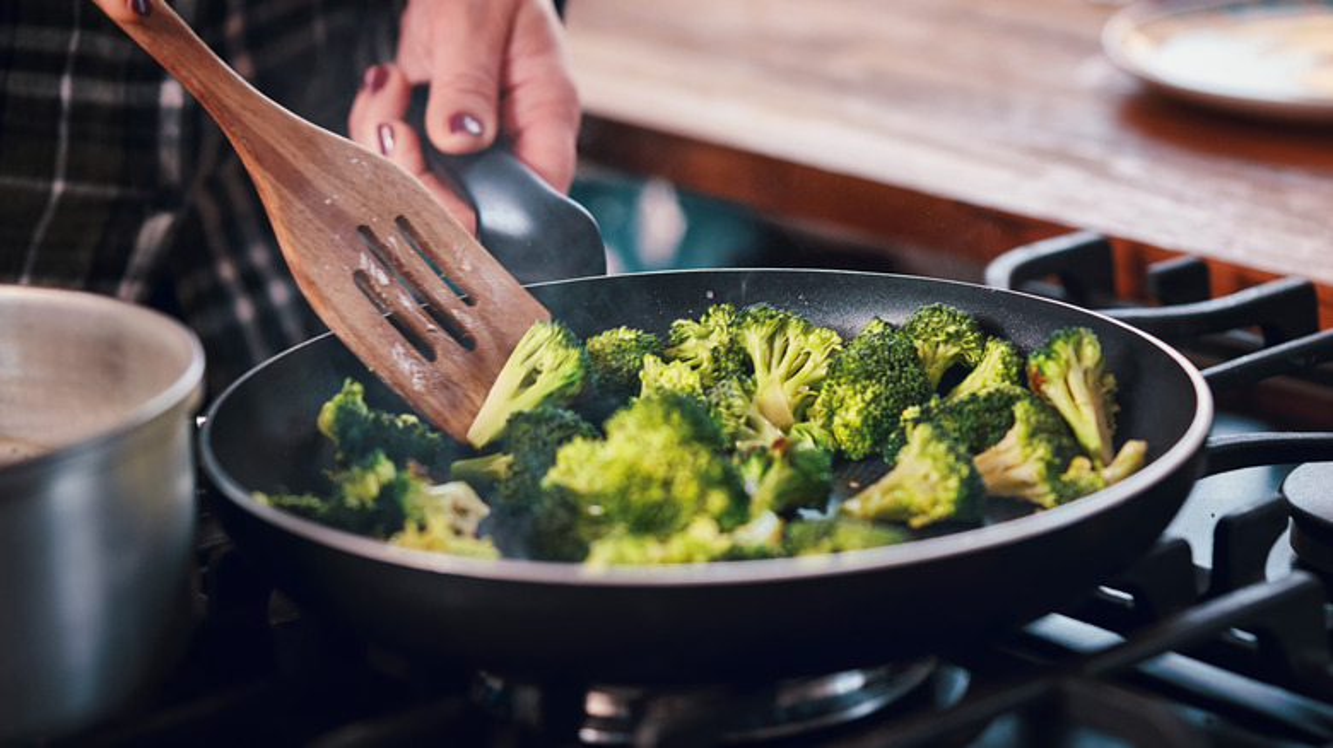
Along its longest axis, the pan rim at pixel 745,569 measures twenty-three centimetres.
The camera is separated from the frying pan at pixel 727,591 by forty-seven centimetres.
The breadth of the pot handle at pixel 516,210 is about three centimetres.
In this image, the depth of the pan rim at pixel 745,569 is roughly forty-seven centimetres.
